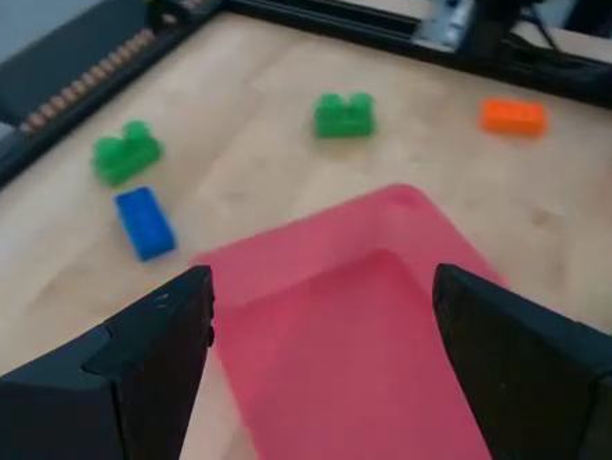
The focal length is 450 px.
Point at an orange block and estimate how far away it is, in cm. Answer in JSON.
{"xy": [508, 118], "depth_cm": 47.8}
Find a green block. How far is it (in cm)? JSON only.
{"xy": [125, 154], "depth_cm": 41.8}
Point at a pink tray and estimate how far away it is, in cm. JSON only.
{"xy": [346, 388], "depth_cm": 30.3}
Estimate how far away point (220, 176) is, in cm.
43.5
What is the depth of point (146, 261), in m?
0.368
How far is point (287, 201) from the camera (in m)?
0.416
